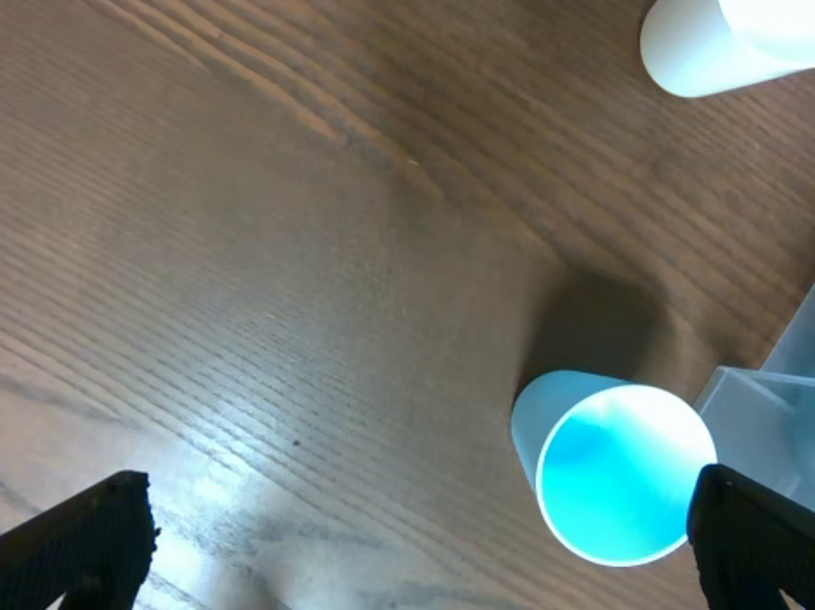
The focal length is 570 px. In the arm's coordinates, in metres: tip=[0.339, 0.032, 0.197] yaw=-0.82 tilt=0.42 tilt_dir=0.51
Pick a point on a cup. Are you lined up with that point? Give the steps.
Cup: at (730, 37)
Going straight down, the gripper lands at: (365, 342)
Offset right in the picture ≈ 0.142 m
Offset up in the picture ≈ 0.133 m
Picture right, in the arm's axes = (cos(yaw), sin(yaw)) = (cos(-0.82), sin(-0.82)) = (0.682, -0.731)
Picture up, in the arm's axes = (-sin(yaw), cos(yaw)) = (0.731, 0.682)
Move = offset right × picture right + offset up × picture up = 0.142 × (0.682, -0.731) + 0.133 × (0.731, 0.682) = (0.194, -0.013) m
Target = tip + move = (0.339, 0.032) + (0.194, -0.013) = (0.533, 0.019) m
Length of the move = √(0.194² + (-0.013)²) = 0.194 m
Lined up (within 0.02 m)? 0.194 ≥ 0.02, so no
